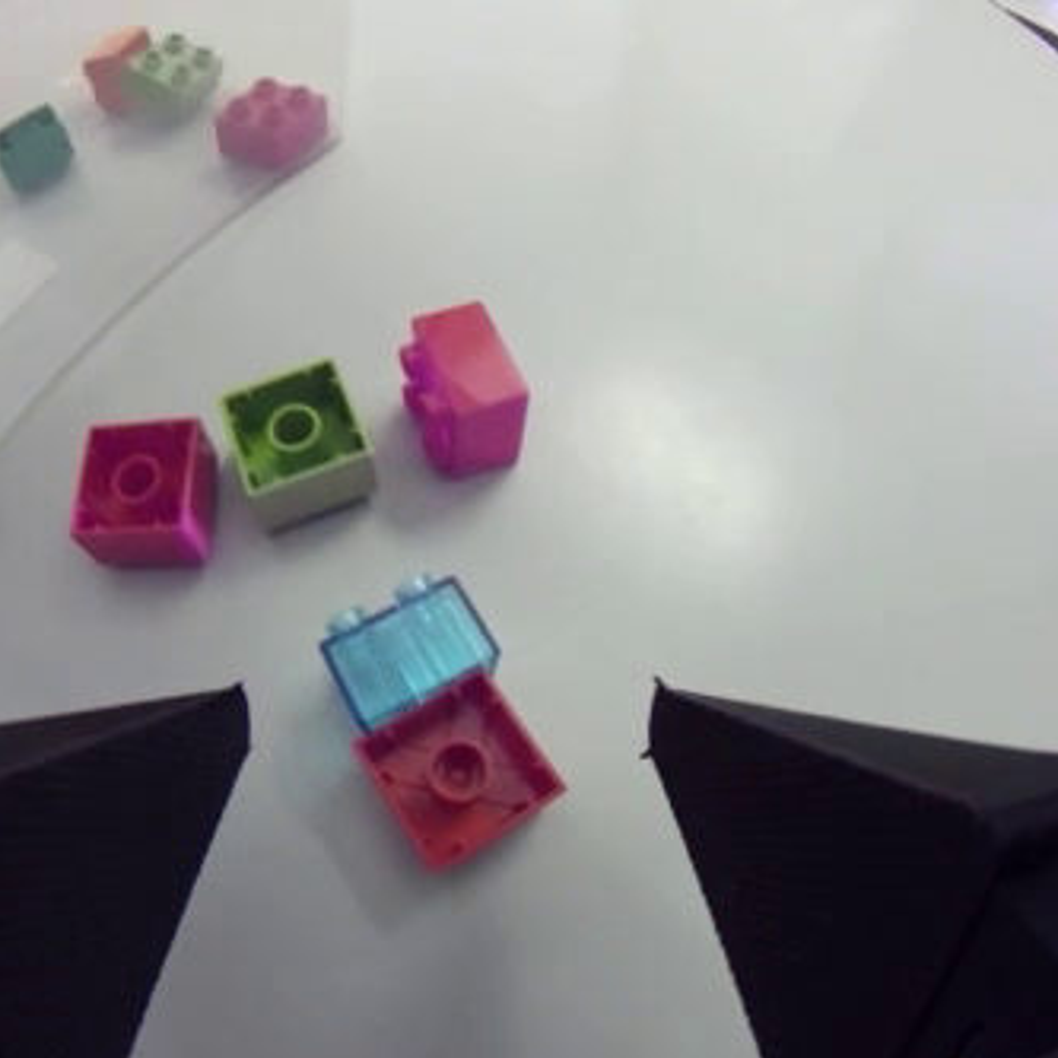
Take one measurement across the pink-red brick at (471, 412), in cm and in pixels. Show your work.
Actual size ≈ 4.3 cm
Edge pixels: (438, 312), (492, 472)
Size in the image = √((492 − 438)² + (472 − 312)²) = 169 px
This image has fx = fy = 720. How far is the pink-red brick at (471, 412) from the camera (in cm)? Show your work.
Depth = focal length × actual size / size in the image = 720 × 4.3 / 169 = 18.3 cm
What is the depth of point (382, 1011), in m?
0.134
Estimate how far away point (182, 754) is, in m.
0.084
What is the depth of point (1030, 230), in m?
0.259
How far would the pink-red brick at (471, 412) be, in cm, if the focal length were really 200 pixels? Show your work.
Depth = focal length × actual size / size in the image = 200 × 4.3 / 169 = 5.1 cm
